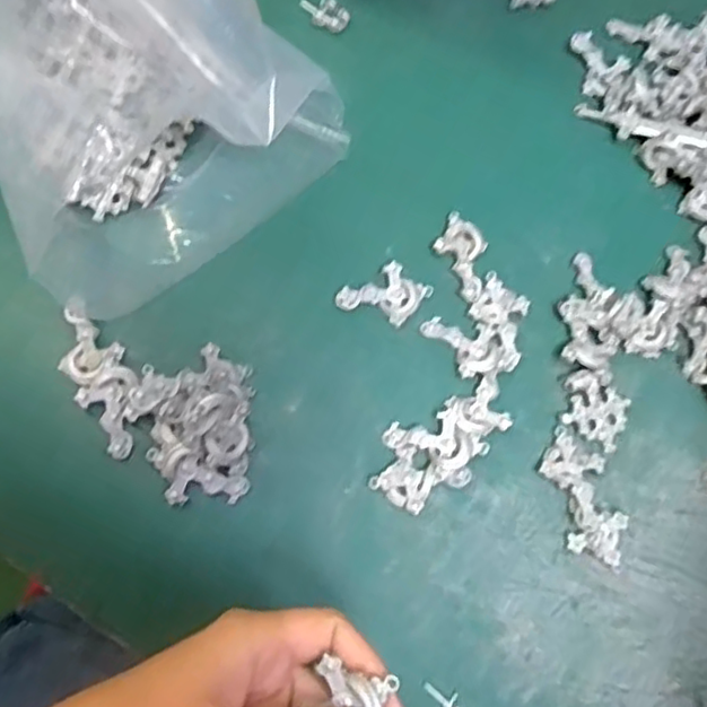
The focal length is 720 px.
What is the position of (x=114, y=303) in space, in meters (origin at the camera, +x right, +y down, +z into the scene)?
(-0.127, -0.028, 0.370)

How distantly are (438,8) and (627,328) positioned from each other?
0.773ft

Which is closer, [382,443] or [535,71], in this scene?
[382,443]

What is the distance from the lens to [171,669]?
0.852ft

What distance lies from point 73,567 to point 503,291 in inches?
10.47

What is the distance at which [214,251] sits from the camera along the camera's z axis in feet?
1.244

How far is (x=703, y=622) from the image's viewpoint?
39.2 cm

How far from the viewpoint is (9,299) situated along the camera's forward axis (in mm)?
369

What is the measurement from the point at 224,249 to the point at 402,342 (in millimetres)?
111

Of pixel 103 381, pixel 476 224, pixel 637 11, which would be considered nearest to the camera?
pixel 103 381

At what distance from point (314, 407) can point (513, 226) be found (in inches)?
6.35

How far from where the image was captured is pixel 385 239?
1.345 feet

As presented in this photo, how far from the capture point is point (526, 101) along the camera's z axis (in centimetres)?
44.9

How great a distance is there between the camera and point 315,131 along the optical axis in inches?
15.84

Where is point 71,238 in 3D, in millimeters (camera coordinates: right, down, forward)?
(-153, -63, 374)

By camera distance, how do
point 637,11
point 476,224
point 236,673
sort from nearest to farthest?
point 236,673 < point 476,224 < point 637,11

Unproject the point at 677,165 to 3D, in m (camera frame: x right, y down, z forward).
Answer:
(0.193, -0.116, 0.434)

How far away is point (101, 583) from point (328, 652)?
133 millimetres

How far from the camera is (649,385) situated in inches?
16.38

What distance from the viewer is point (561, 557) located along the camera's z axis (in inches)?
15.34

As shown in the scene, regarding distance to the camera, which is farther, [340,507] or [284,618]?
[340,507]

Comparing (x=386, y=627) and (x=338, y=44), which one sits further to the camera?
(x=338, y=44)

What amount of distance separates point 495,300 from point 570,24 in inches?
8.04
